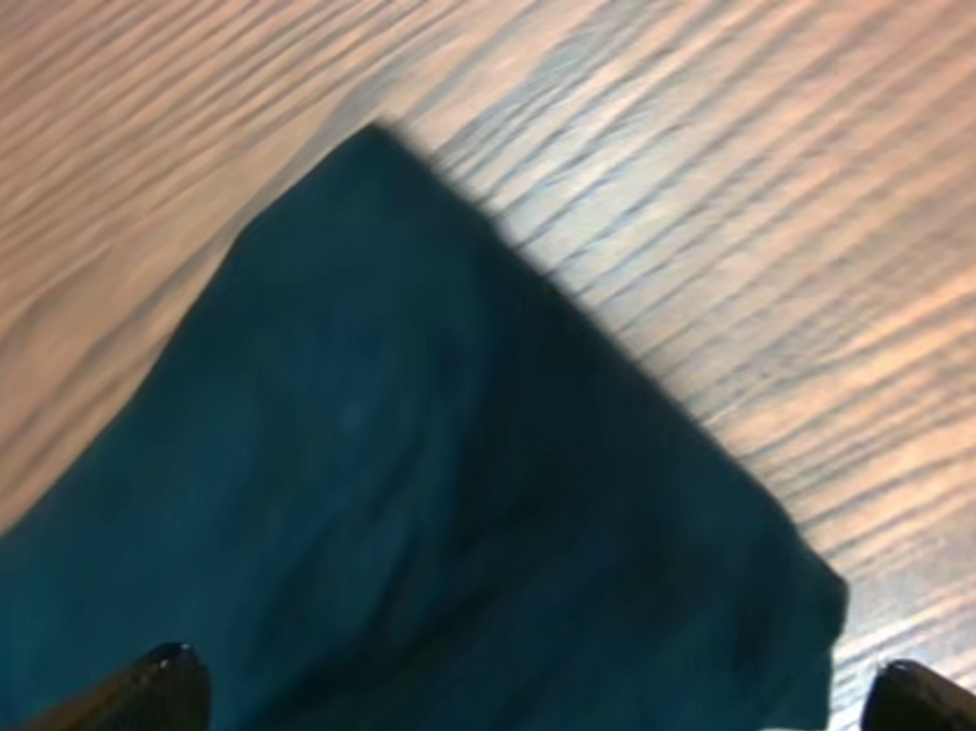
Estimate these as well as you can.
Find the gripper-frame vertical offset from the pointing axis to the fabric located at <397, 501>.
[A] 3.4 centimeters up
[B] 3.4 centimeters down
[B] 3.4 centimeters down
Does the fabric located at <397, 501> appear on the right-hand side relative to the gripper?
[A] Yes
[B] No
[B] No
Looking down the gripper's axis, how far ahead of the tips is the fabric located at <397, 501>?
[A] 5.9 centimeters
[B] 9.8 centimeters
[B] 9.8 centimeters
